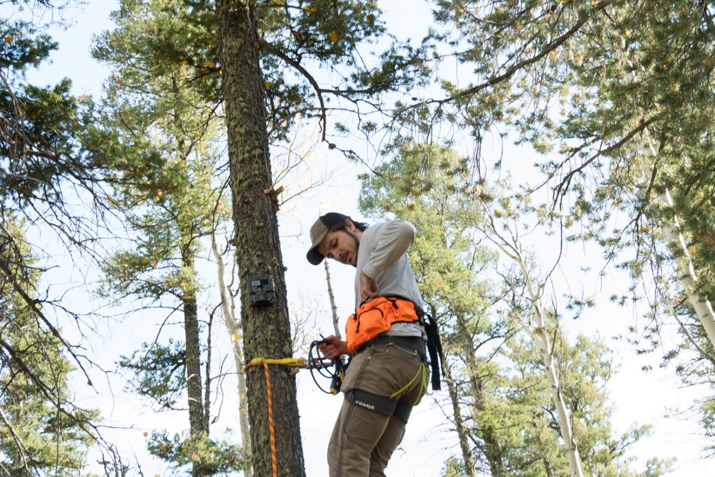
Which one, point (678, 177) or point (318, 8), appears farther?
point (678, 177)

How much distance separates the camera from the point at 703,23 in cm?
578

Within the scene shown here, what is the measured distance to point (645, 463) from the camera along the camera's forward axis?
1648 cm

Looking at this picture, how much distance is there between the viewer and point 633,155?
7.48 m

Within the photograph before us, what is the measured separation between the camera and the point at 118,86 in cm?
1136

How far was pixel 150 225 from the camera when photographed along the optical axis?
37.5 feet

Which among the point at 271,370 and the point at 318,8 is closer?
the point at 271,370

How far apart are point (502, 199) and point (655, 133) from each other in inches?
62.7

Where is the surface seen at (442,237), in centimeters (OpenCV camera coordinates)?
(155, -3, 1439)

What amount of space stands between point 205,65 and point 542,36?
3.23 meters

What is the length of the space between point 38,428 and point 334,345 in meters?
11.6

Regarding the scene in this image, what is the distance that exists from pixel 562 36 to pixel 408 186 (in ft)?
6.29

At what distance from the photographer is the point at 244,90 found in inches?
189

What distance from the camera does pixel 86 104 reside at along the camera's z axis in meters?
6.09

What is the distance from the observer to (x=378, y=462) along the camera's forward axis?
4.11 meters

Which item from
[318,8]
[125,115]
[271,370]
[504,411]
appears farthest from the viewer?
[504,411]

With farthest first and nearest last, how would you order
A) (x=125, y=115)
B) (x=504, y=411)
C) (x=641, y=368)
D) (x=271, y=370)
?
(x=504, y=411) → (x=641, y=368) → (x=125, y=115) → (x=271, y=370)

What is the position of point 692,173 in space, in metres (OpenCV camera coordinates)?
(2.80, -0.54, 6.62)

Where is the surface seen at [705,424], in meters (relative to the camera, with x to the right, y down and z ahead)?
(6.60, 3.51, 15.09)

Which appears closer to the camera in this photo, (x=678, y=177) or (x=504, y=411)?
(x=678, y=177)

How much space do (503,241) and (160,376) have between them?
6165mm

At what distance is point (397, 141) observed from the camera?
704cm

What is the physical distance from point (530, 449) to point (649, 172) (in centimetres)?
925
